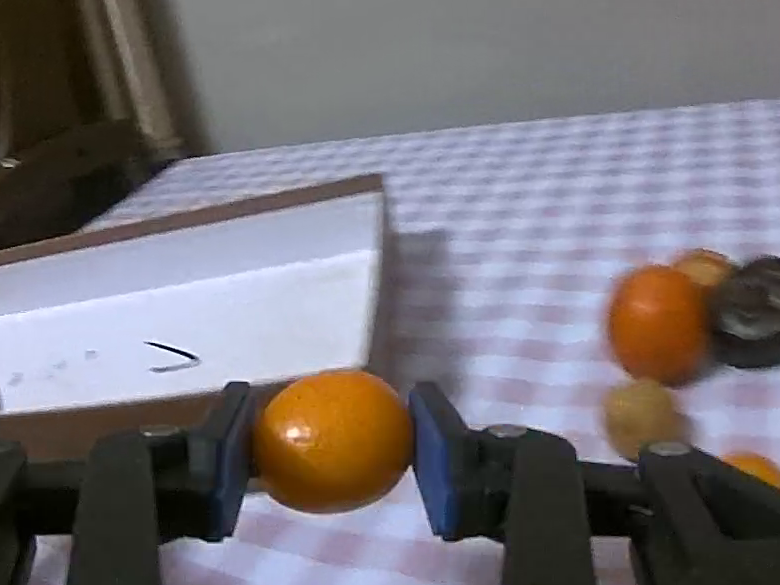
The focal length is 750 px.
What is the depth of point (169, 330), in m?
0.391
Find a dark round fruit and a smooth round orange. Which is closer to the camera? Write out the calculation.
Dark round fruit: pixel (759, 313), depth ≈ 22.7 cm
Smooth round orange: pixel (331, 444), depth ≈ 12.4 cm
Depths: 12.4 < 22.7
Closer to the camera: smooth round orange
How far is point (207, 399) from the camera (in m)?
0.230
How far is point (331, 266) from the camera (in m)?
0.418
